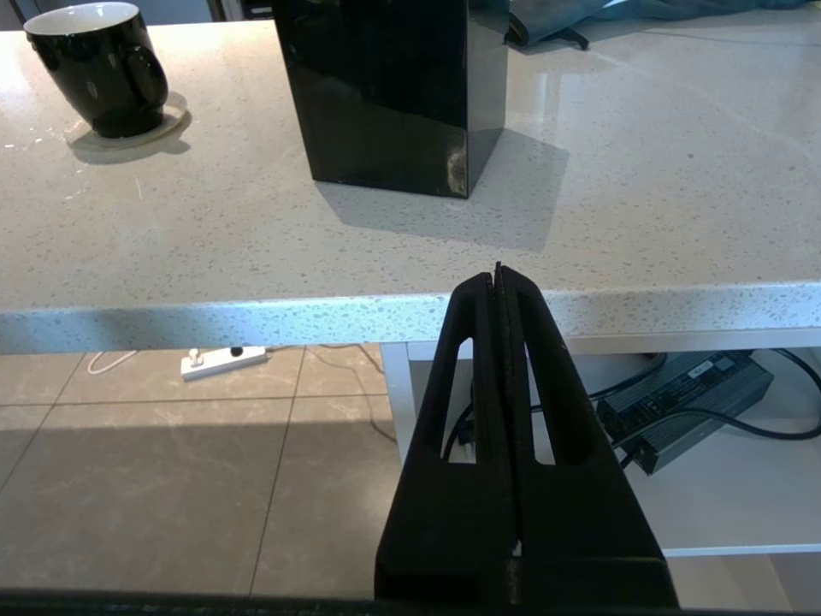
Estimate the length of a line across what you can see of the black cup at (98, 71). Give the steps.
True size ~ 8.3 cm
Endpoints: (58, 88), (152, 49)
Apparent size = sqrt((152 - 58)**2 + (88 - 49)**2) = 102 px
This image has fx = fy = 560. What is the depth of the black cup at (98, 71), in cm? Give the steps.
Depth = focal length * true size / apparent size = 560 * 8.3 / 102 = 45.6 cm
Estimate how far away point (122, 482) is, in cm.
115.2
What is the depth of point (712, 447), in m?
0.64
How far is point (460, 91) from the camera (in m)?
0.33
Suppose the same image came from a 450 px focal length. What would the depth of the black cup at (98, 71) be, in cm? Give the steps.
Depth = focal length * true size / apparent size = 450 * 8.3 / 102 = 36.6 cm
